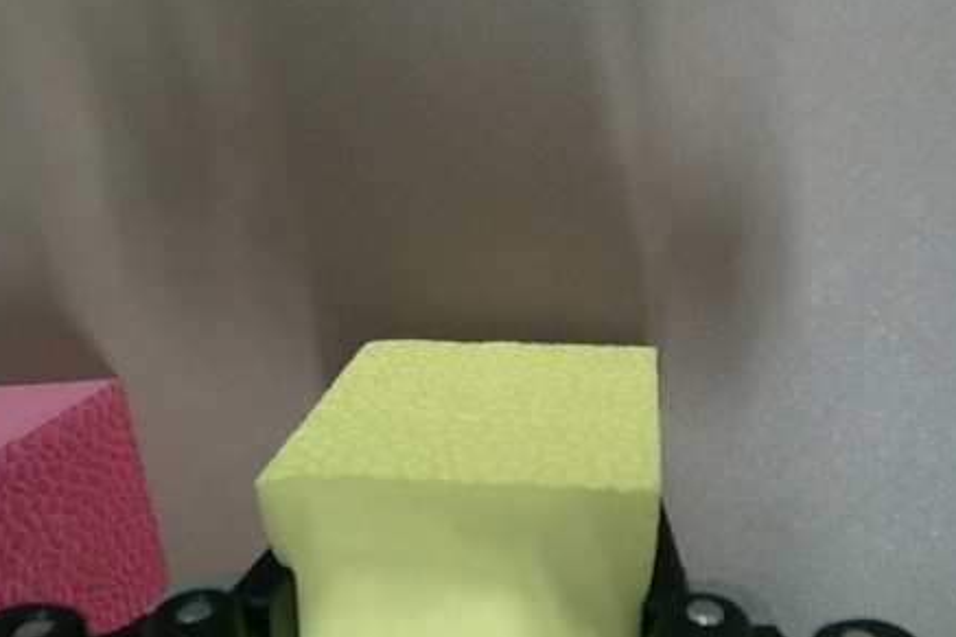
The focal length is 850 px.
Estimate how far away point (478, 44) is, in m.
0.171
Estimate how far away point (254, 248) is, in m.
0.188
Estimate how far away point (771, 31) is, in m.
0.161
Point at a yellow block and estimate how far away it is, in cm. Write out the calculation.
Position in the image: (460, 502)
Edges: (274, 550), (653, 550)
Apparent size = 653 - 274 = 379 px
Real size ≈ 5.4 cm
Distance from the camera = focal length * real size / apparent size = 850 * 5.4 / 379 = 12.1 cm
